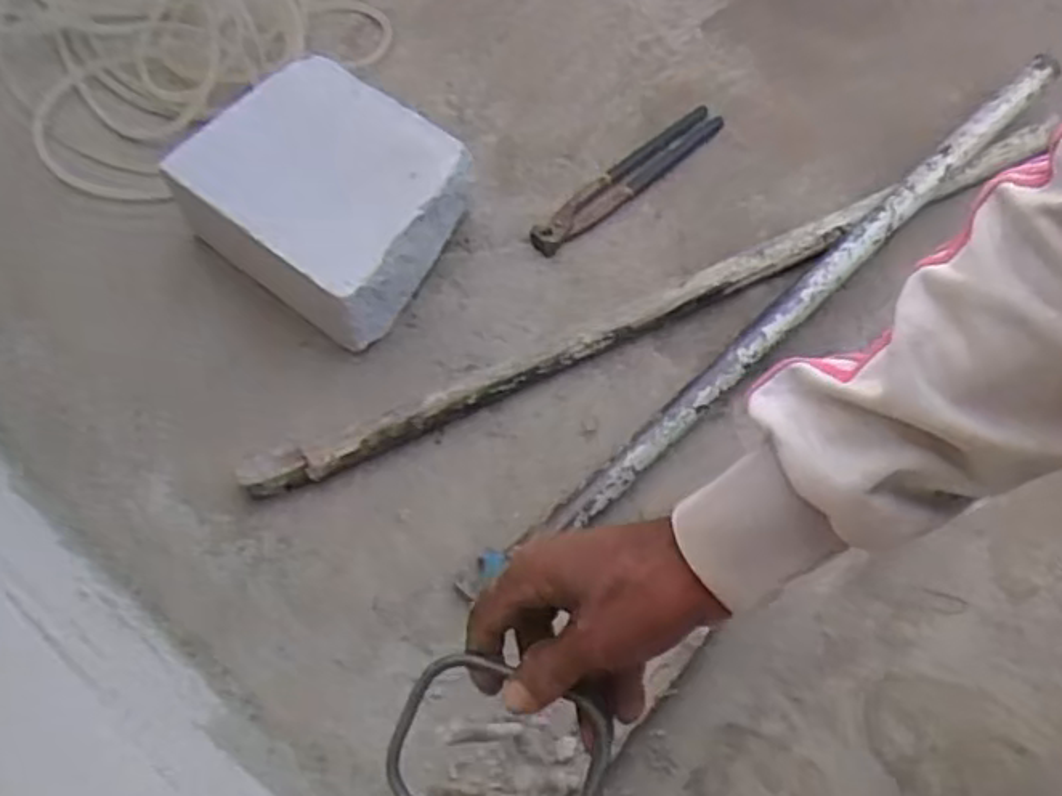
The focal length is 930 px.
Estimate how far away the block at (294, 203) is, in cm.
88.6
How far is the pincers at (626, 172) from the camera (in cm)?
95.5
